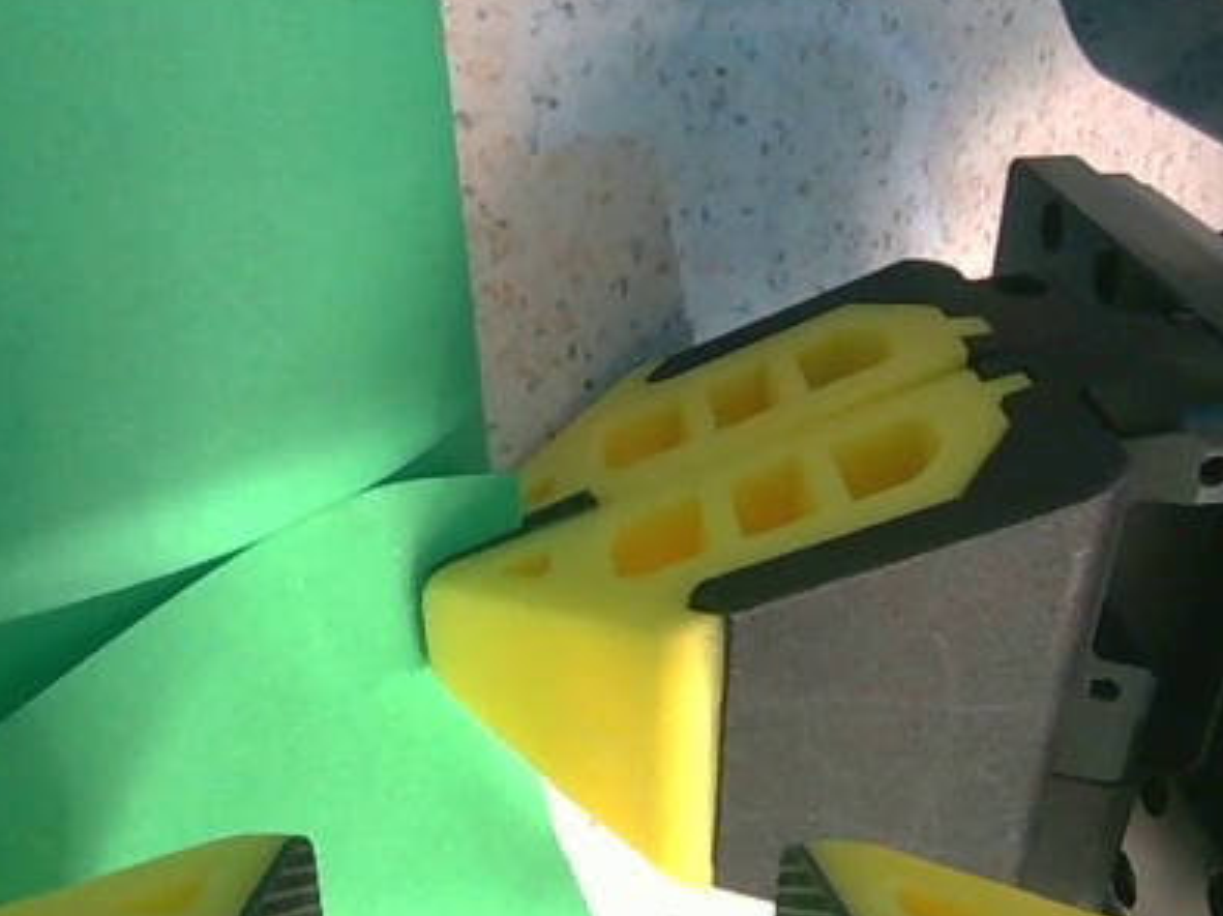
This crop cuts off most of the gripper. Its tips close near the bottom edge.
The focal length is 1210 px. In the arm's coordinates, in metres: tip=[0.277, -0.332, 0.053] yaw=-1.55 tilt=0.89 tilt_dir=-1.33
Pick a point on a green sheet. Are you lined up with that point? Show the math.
Green sheet: at (271, 703)
Spot straight below the gripper: (221, 714)
Gap right in the picture ≈ 0.006 m
Gap up in the picture ≈ -0.001 m
Picture right, in the arm's axes = (cos(yaw), sin(yaw)) = (cos(-1.55), sin(-1.55)) = (0.021, -1.000)
Picture up, in the arm's axes = (-sin(yaw), cos(yaw)) = (1.000, 0.021)
Move = gap right · picture right + gap up · picture up = 0.006 · (0.021, -1.000) + (-0.001) · (1.000, 0.021) = (-0.001, -0.006) m
Target = tip + move = (0.277, -0.332) + (-0.001, -0.006) = (0.276, -0.338) m
Length of the move = √((-0.001)² + (-0.006)²) = 0.006 m
Lined up (within 0.02 m)? 0.006 < 0.02, so yes
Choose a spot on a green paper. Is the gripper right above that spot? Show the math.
Green paper: at (4, 212)
Spot straight below the gripper: (221, 714)
Gap right in the picture ≈ -0.015 m
Gap up in the picture ≈ 0.050 m
Picture right, in the arm's axes = (cos(yaw), sin(yaw)) = (cos(-1.55), sin(-1.55)) = (0.021, -1.000)
Picture up, in the arm's axes = (-sin(yaw), cos(yaw)) = (1.000, 0.021)
Move = gap right · picture right + gap up · picture up = -0.015 · (0.021, -1.000) + 0.050 · (1.000, 0.021) = (0.050, 0.016) m
Target = tip + move = (0.277, -0.332) + (0.050, 0.016) = (0.327, -0.316) m
Length of the move = √(0.050² + 0.016²) = 0.052 m
Lined up (within 0.02 m)? 0.052 ≥ 0.02, so no
